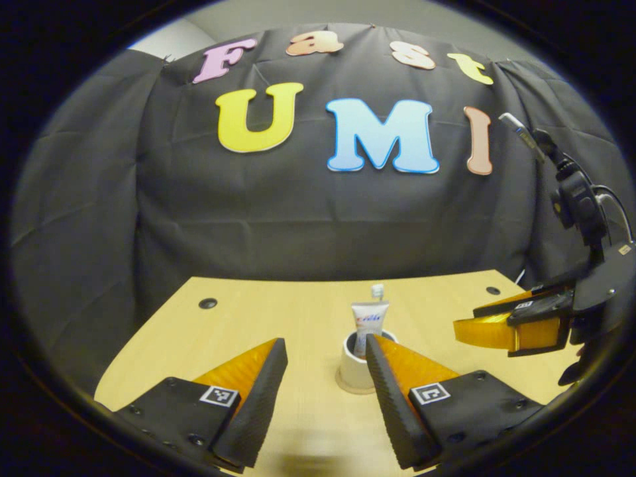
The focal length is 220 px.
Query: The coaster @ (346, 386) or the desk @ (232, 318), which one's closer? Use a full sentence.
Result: Looking at the desk @ (232, 318) and the coaster @ (346, 386), the camera sits closer to the coaster.
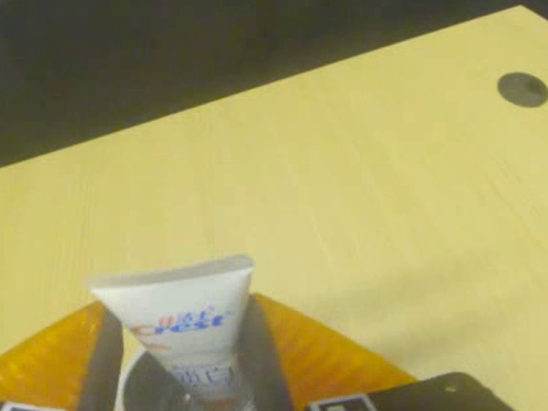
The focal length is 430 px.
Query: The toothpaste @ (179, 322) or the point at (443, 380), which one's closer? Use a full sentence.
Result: Looking at the point at (443, 380) and the toothpaste @ (179, 322), the camera sits closer to the point at (443, 380).
